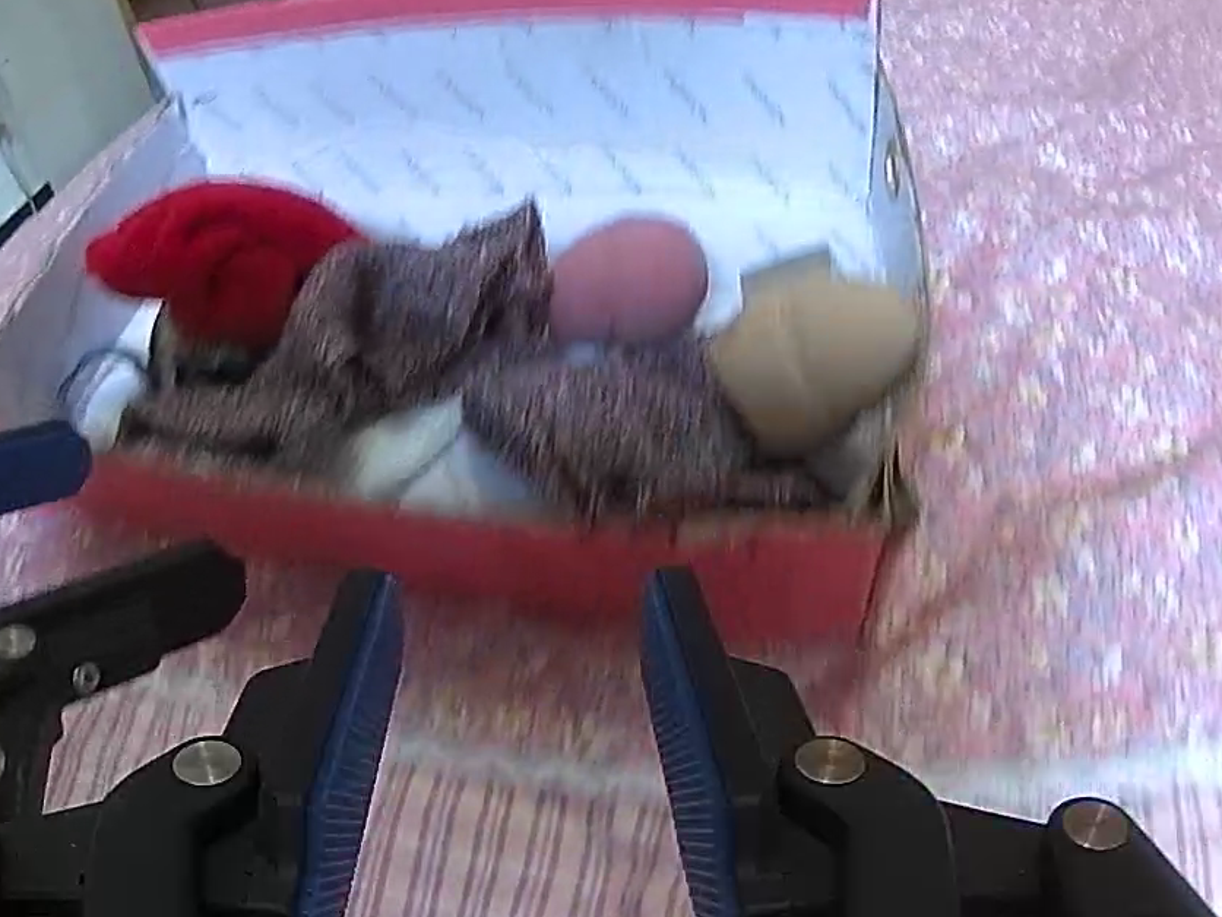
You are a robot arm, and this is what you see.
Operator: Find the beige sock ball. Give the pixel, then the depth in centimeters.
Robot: [811, 353], 18 centimeters
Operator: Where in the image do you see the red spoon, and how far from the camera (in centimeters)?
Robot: red spoon not found
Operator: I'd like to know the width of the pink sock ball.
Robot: 4 centimeters
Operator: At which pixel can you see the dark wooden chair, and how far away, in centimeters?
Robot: not in frame
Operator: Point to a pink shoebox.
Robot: [497, 550]
